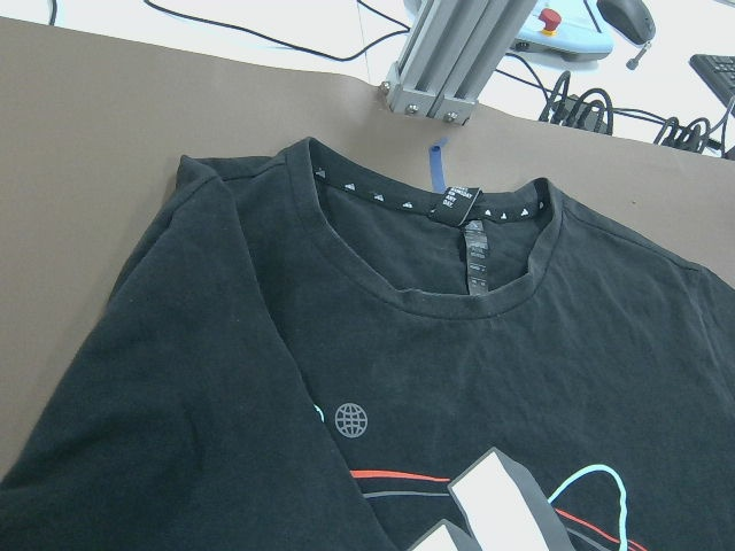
In terms of distance to the camera, which is greater: the point at (x=590, y=524) or the point at (x=192, y=490)?
Answer:
point at (x=590, y=524)
Can you estimate how far the point at (x=590, y=524) is from the point at (x=54, y=403)? (Unit: cm) No need to be exact. Just the number.
Answer:
27
From the camera, how far is the point at (x=385, y=153)? (Unit: cm) No need to be exact. Just the number.
Answer:
38
Estimate depth: the point at (x=679, y=239). (Unit: cm) No need to be exact. Just the number.
Answer:
44
State how much farther from the camera the point at (x=25, y=200) is than the point at (x=165, y=374). (Unit: cm) No need to be exact. Just the number.
Answer:
4
Please report the distance between the lens and the point at (x=54, y=403). (Unit: cm) No need to be exact. Just the number.
Answer:
22
How much is the distance from the point at (x=385, y=153) to the point at (x=165, y=374)? (Unit: cm) No need to be exact. Just the number.
Answer:
22
